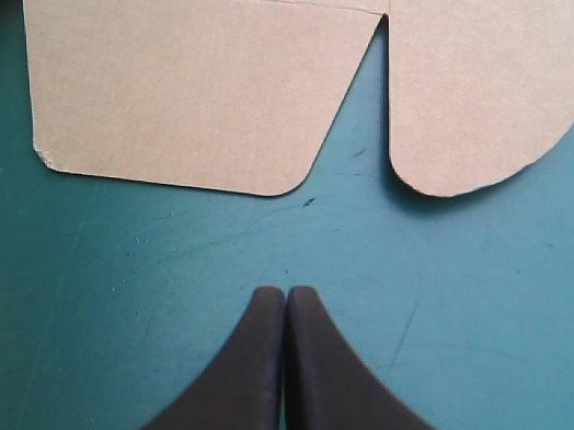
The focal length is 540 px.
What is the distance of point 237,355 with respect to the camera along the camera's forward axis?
9.0cm

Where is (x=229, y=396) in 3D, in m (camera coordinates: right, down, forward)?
(-0.008, 0.025, 0.077)

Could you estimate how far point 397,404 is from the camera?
0.078 metres

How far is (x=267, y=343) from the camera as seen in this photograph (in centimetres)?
9.4

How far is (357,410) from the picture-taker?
75 millimetres

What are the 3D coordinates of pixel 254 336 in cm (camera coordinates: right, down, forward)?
(-0.6, 2.1, 9.5)

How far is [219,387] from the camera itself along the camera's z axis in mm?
80

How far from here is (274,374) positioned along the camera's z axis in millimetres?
87

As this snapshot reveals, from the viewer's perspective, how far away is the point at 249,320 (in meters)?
0.101

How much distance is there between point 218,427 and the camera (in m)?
0.069

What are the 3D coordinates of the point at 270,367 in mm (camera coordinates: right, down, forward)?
(-3, 24, 87)

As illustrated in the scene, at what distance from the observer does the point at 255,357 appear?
0.089 meters
